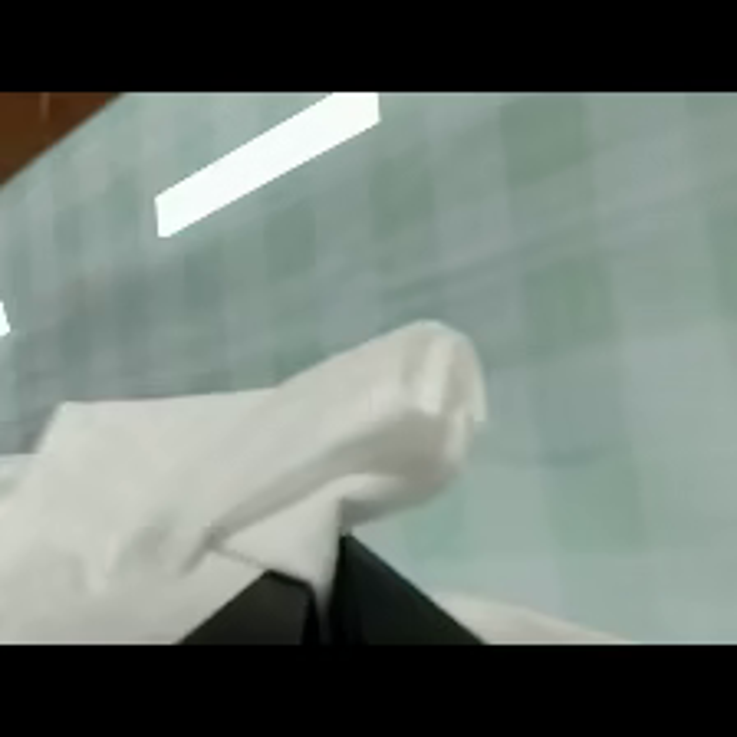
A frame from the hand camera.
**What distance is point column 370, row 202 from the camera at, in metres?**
0.402 metres

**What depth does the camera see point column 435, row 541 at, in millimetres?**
354 millimetres

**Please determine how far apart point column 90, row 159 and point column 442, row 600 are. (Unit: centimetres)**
43.8 centimetres

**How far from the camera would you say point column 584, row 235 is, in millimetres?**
324 millimetres

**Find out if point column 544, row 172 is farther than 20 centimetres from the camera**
yes

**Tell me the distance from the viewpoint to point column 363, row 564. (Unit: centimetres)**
16.8 centimetres

